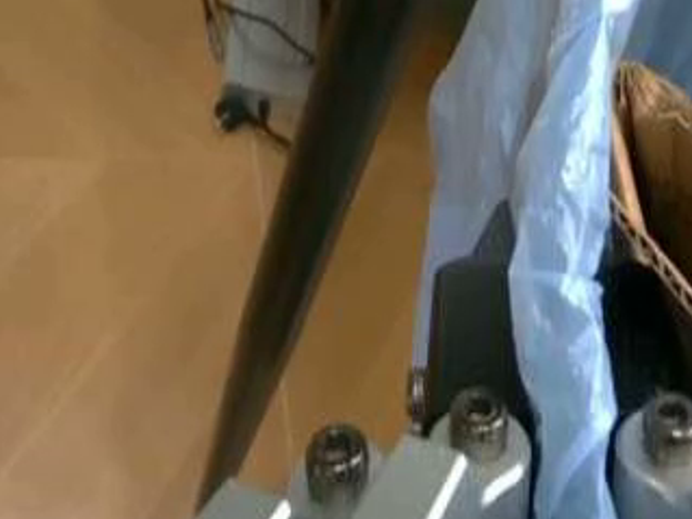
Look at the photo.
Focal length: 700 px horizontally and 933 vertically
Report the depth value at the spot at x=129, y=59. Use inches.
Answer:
42.4
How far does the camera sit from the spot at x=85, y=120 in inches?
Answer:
40.4
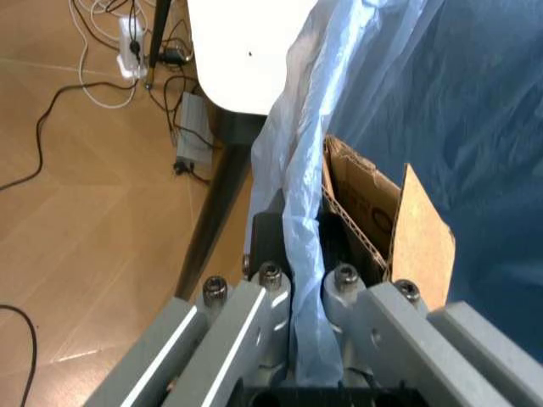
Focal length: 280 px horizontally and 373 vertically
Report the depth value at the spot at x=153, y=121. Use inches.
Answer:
42.3
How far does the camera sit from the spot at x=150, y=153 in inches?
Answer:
40.1
